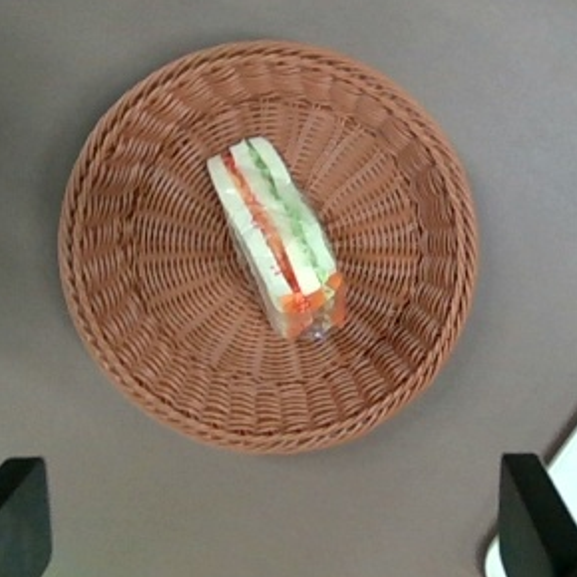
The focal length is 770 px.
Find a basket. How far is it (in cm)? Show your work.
Location: (154, 361)
Edge pixels: (58, 247), (476, 247)
Size in pixels = 476 - 58 = 418 px
Real size ≈ 29.1 cm
Depth = focal length * real size / size in pixels = 770 * 29.1 / 418 = 53.6 cm
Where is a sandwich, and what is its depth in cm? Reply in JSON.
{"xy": [277, 237], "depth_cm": 48.9}
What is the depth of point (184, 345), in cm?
58.7
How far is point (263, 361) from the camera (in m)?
0.590
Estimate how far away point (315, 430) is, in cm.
56.2
